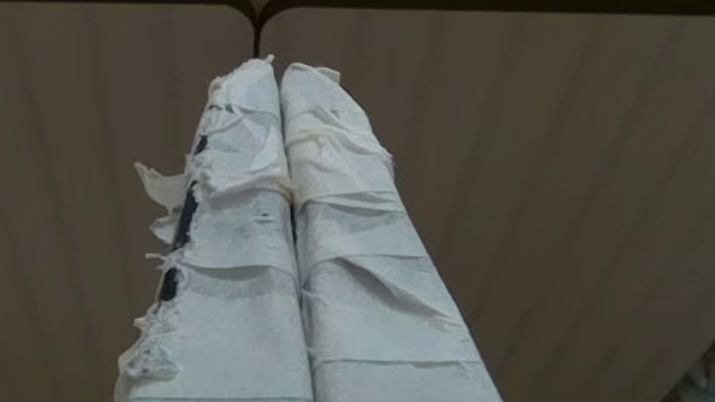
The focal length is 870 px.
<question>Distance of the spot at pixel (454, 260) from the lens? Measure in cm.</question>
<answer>70.8 cm</answer>
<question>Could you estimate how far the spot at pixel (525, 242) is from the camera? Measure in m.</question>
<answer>0.693 m</answer>
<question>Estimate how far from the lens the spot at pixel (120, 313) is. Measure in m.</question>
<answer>0.751 m</answer>
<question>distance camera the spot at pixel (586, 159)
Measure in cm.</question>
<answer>61.5 cm</answer>
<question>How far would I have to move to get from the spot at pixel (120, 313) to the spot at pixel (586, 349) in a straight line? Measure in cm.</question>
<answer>42.3 cm</answer>
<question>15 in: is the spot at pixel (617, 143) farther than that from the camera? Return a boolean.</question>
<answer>true</answer>
